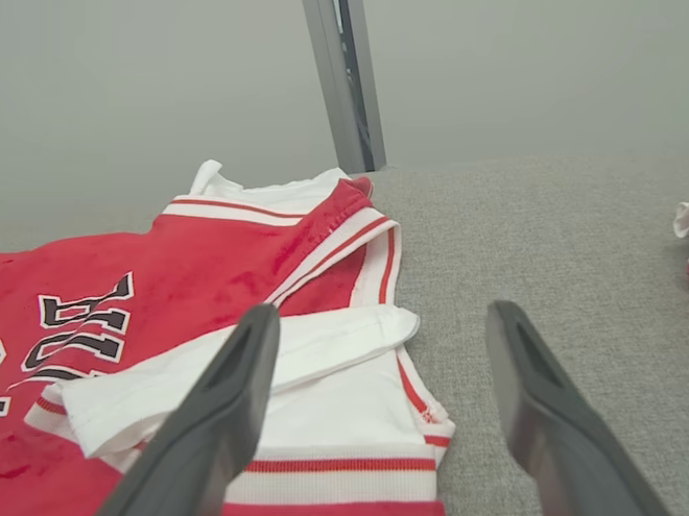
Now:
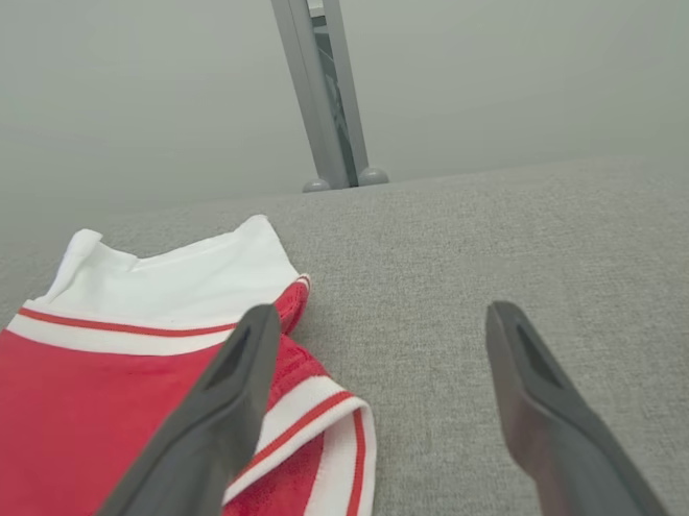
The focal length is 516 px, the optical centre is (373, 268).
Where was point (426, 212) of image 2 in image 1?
[447, 184]
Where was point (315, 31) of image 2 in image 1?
[343, 47]
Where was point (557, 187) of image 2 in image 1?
[557, 165]
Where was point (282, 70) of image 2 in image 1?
[311, 77]
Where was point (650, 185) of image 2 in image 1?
[634, 163]
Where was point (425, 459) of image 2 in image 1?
[456, 336]
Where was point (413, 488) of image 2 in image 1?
[448, 353]
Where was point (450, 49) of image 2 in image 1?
[462, 60]
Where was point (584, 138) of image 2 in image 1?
[581, 142]
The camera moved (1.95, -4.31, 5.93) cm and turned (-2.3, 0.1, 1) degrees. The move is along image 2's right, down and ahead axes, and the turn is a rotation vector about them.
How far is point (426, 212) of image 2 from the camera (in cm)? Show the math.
Same point in image 1: (447, 184)
Lens distortion: small
Without the rotation = (447, 184) rotated by (2.3, -0.1, -1) degrees = (445, 161)
Shift in y = 161 - 212 = -51 px
Pixels from centre = 161 - 268 = -107 px
Depth = (focal length * move down - pixels from centre * move ahead) / shift = (516 * (-4.31) - (-107) * 5.93) / (-51) = (-2223.96 - (-634.51)) / (-51) = -1589.45 / (-51) = 31.2 cm
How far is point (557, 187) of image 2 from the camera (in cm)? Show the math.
Same point in image 1: (557, 165)
Lens distortion: small
Without the rotation = (557, 165) rotated by (2.3, -0.1, -1) degrees = (556, 140)
Shift in y = 140 - 187 = -47 px
Pixels from centre = 140 - 268 = -128 px
Depth = (focal length * move down - pixels from centre * move ahead) / shift = (516 * (-4.31) - (-128) * 5.93) / (-47) = (-2223.96 - (-759.04)) / (-47) = -1464.92 / (-47) = 31.2 cm
